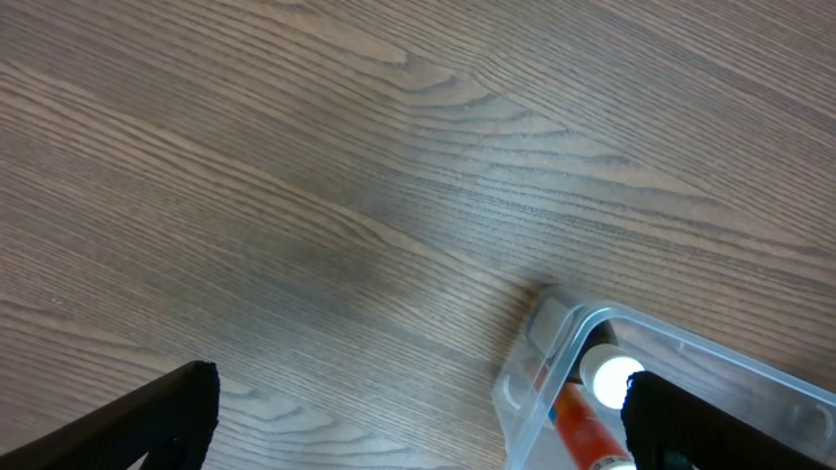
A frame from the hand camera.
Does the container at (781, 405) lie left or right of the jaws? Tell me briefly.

Right, as far as I can tell.

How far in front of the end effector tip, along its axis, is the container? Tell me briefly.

Roughly 18.8cm ahead of the tips.

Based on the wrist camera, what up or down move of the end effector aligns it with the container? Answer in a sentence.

Offset is 21.4cm down.

